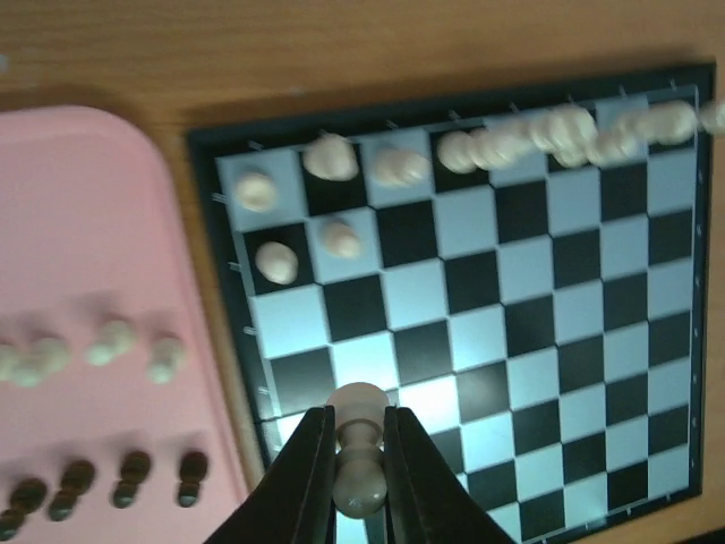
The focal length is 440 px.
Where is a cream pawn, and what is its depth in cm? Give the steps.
Pixel: (361, 422)
Edges: (357, 383), (357, 518)
Span in the image = 518 − 383 = 135 px
Actual span ≈ 3.0 cm
Depth = focal length × actual span ÷ span in the image = 440 × 3.0 ÷ 135 = 9.8 cm
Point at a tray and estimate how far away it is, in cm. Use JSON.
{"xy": [91, 217], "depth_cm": 19.8}
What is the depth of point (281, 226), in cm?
20.4
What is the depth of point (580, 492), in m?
0.277
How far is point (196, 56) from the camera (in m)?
0.197
